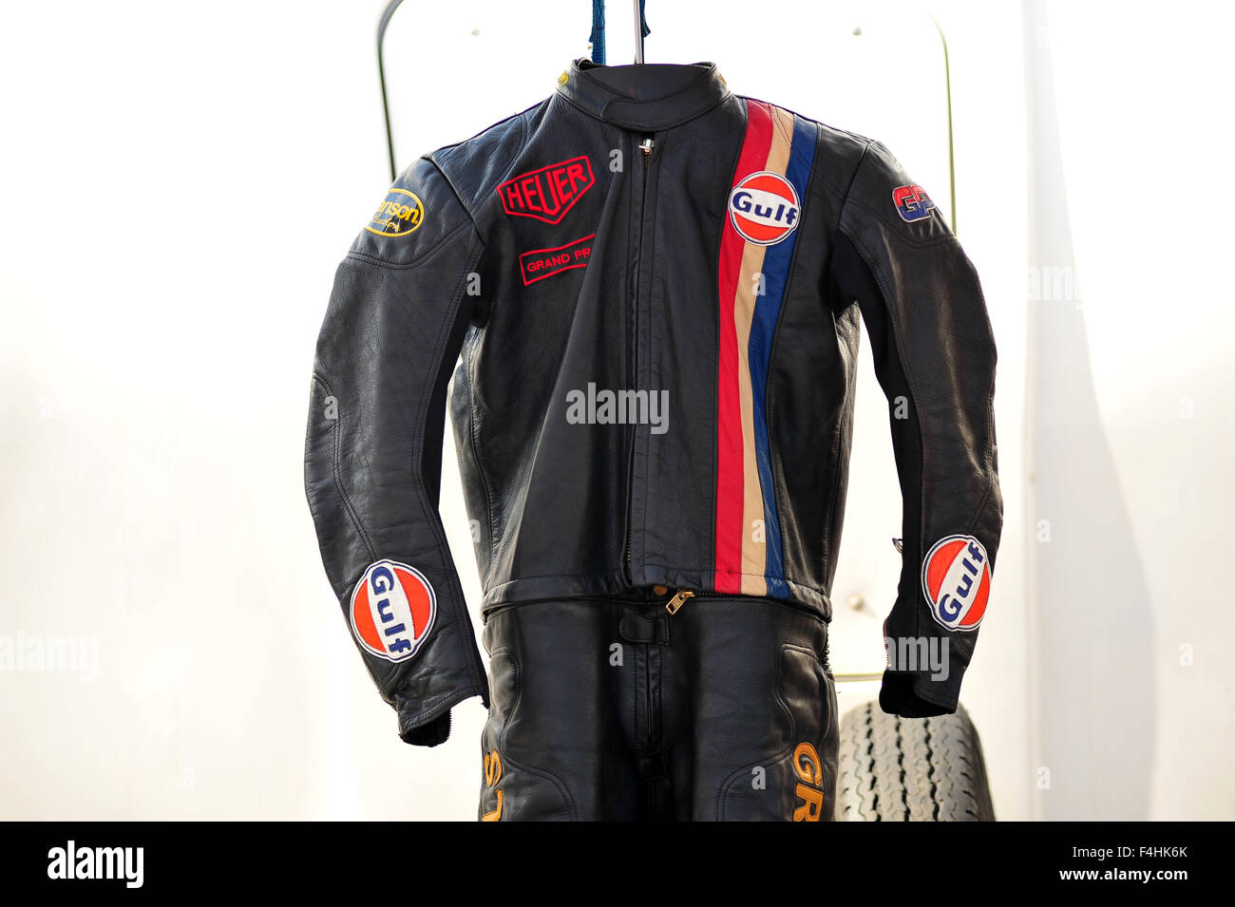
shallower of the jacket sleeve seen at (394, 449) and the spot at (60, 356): the jacket sleeve seen at (394, 449)
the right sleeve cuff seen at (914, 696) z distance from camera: 2.10 meters
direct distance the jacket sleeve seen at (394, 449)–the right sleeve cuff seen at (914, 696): 0.63 meters
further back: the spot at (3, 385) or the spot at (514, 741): the spot at (3, 385)
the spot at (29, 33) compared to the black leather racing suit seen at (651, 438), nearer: the black leather racing suit seen at (651, 438)
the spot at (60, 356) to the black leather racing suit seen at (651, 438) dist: 0.94 meters
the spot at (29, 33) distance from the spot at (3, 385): 0.47 meters
